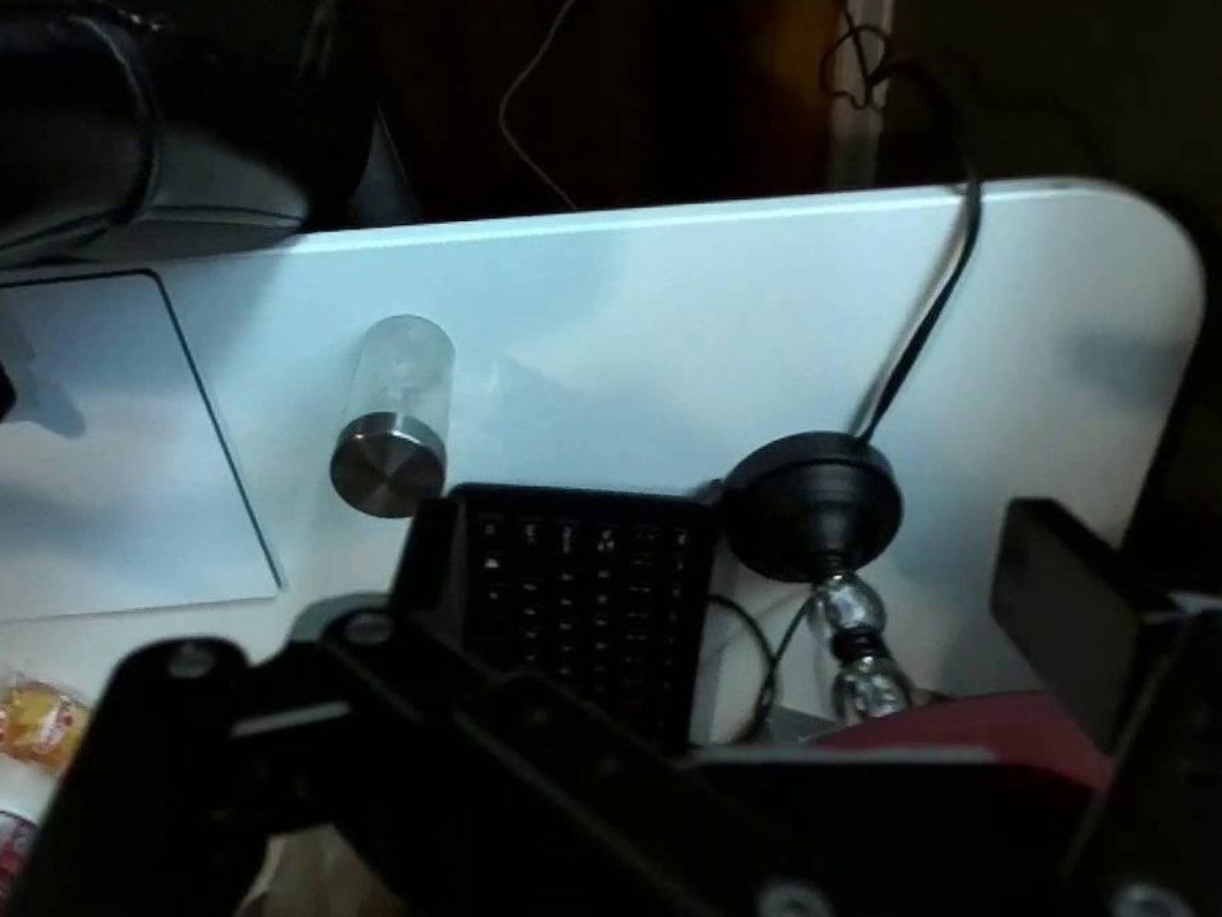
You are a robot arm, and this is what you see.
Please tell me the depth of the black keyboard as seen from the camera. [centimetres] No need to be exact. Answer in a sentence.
It's about 50 centimeters away.
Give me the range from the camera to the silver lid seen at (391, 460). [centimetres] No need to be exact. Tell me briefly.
Estimated at 38 centimeters.
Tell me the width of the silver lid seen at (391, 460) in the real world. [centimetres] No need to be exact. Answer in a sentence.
It's about 4 centimeters across.
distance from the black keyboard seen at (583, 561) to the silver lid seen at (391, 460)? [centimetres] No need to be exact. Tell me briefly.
roughly 16 centimeters
